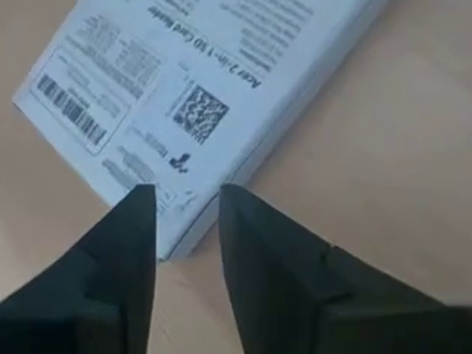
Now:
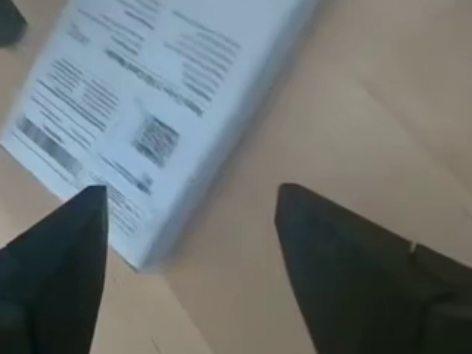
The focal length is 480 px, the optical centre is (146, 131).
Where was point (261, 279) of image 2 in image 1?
hidden
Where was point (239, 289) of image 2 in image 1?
hidden
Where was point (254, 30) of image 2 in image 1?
out of view
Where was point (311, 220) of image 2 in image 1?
on the gripper
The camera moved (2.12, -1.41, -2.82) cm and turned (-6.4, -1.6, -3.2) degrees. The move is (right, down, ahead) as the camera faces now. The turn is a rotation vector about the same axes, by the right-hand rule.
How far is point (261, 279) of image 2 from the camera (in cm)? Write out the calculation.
Match in image 1: hidden, so can't triangulate
Depth ≈ 15.3 cm
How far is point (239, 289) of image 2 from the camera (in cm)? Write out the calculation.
Match in image 1: hidden, so can't triangulate
Depth ≈ 15.7 cm
